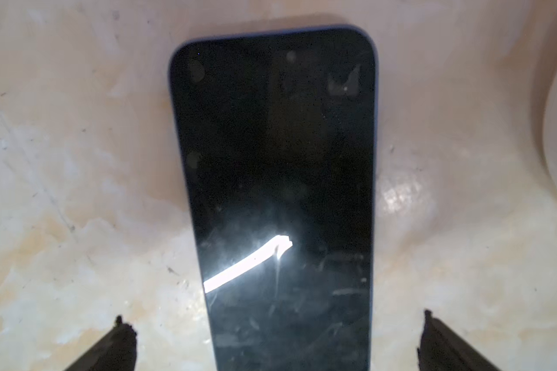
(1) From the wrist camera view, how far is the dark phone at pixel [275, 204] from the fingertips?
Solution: 4.6 cm
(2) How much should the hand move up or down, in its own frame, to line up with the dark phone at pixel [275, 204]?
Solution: up: 2.8 cm
